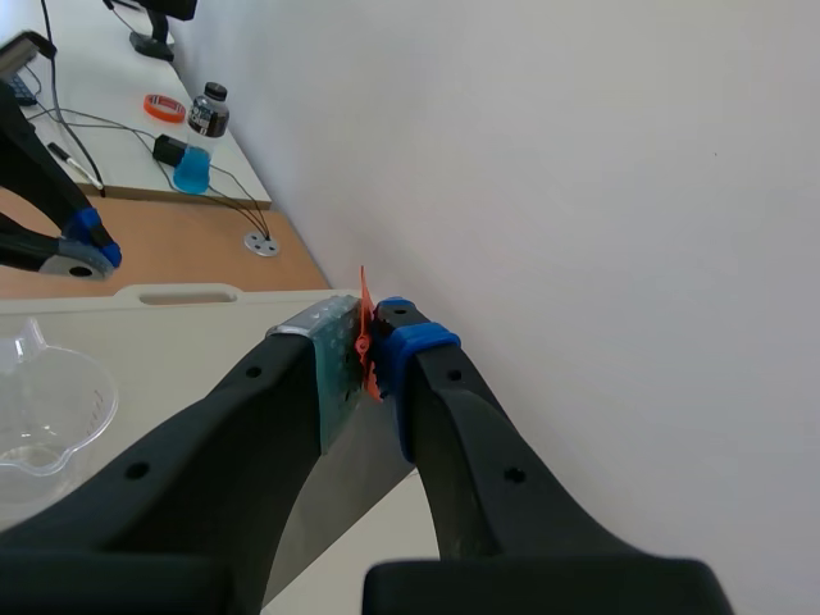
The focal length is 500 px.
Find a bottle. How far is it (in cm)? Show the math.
Position in the image: (209, 114)
Edge pixels: (189, 193), (216, 83)
Span in the image = √((216 - 189)² + (193 - 83)²) = 113 px
Real span ≈ 22.7 cm
Depth = focal length · real span / span in the image = 500 · 22.7 / 113 = 100.4 cm
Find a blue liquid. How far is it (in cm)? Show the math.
Position in the image: (192, 173)
Edge pixels: (190, 192), (193, 146)
Span in the image = √((193 - 190)² + (192 - 146)²) = 46 px
Real span ≈ 9.2 cm
Depth = focal length · real span / span in the image = 500 · 9.2 / 46 = 100.0 cm
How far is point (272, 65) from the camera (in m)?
1.150
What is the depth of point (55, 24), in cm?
124.3
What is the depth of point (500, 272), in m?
0.745
